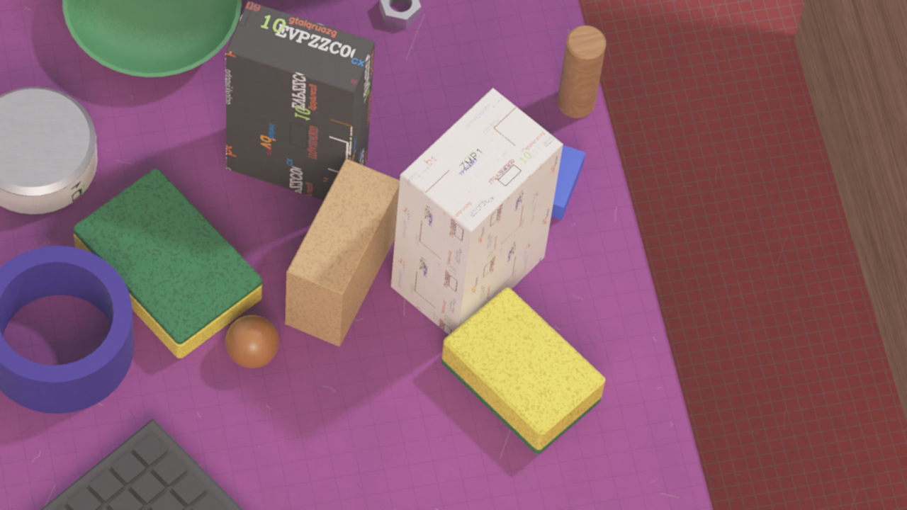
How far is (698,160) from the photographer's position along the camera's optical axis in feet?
10.421

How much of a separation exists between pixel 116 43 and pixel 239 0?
9.2 cm

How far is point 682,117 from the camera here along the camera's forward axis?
3196 millimetres

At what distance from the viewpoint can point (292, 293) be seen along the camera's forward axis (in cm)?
232.5

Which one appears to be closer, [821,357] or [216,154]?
[216,154]

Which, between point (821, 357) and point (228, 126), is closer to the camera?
point (228, 126)

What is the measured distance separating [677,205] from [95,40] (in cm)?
84.0

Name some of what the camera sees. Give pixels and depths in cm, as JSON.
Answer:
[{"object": "cylinder", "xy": [581, 71], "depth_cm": 240.0}, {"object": "box", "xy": [475, 212], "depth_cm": 223.7}]

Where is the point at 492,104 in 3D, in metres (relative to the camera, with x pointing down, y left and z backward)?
(-0.097, -0.025, -2.275)

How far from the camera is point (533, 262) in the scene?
2.391 m

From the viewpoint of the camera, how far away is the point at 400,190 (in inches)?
89.19

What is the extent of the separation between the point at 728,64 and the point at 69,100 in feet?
3.194

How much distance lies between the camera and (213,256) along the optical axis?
2.359 m

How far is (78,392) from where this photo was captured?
2.307m

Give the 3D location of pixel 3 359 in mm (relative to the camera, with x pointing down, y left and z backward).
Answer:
(68, 293, -2293)

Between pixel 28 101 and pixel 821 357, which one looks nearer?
pixel 28 101

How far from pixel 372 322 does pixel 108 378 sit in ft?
0.606

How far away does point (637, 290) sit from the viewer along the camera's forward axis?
7.861 feet
